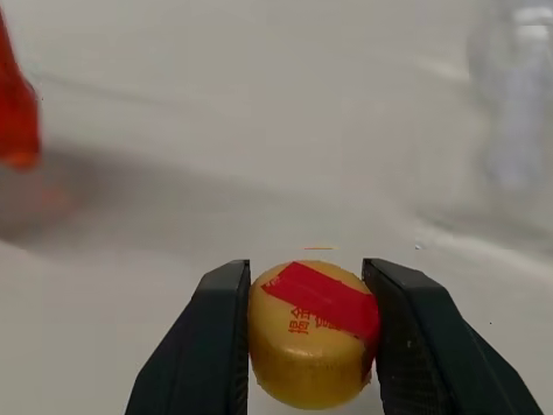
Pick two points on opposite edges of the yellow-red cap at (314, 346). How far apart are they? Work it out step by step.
True span ≈ 2.9 cm
Endpoints: (314, 260), (314, 409)
Span in pixels = 409 - 260 = 149 px
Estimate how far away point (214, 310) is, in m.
0.075
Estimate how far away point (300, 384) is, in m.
0.080
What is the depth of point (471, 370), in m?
0.064
